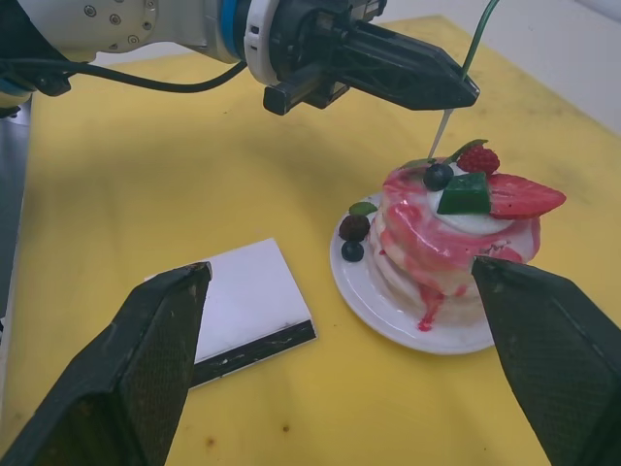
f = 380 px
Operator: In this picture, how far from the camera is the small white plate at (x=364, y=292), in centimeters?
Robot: 22.5
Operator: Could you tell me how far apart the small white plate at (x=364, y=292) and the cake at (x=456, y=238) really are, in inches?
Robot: 2.6
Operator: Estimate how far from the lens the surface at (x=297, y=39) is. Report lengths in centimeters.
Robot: 19.0
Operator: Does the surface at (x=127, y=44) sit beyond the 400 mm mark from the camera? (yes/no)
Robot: no
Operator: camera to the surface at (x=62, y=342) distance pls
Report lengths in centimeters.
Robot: 20.7
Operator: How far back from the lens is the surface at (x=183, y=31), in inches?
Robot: 8.6
